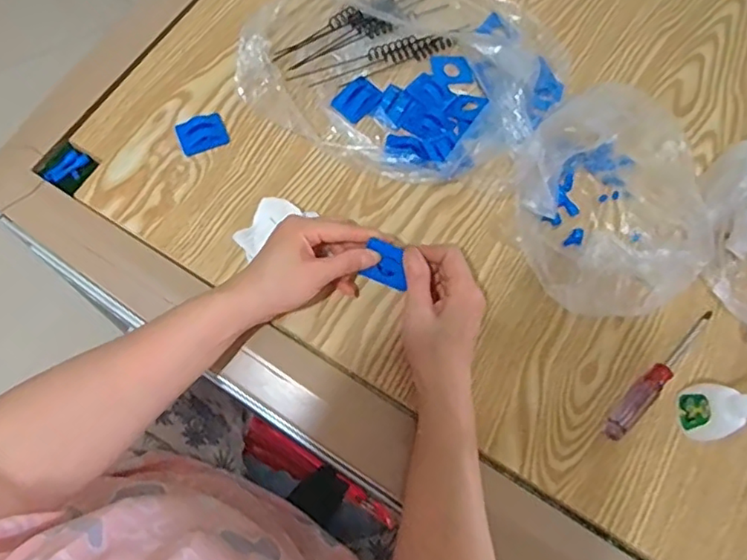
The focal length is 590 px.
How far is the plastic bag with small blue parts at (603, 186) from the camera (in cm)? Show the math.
Edge pixels: (613, 83), (613, 316)
Physical span across the line of sight ≈ 20.1 cm
Apparent span = 316 − 83 = 233 px
Depth = focal length × physical span / apparent span = 590 × 20.1 / 233 = 50.9 cm
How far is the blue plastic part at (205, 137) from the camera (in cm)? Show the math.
Edge pixels: (177, 141), (225, 125)
Physical span across the line of sight ≈ 4.8 cm
Apparent span = √((225 − 177)² + (141 − 125)²) = 51 px
Depth = focal length × physical span / apparent span = 590 × 4.8 / 51 = 55.5 cm
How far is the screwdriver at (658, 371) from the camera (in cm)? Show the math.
Edge pixels: (710, 311), (606, 437)
Physical span across the line of sight ≈ 13.5 cm
Apparent span = √((710 − 606)² + (437 − 311)²) = 163 px
Depth = focal length × physical span / apparent span = 590 × 13.5 / 163 = 48.9 cm
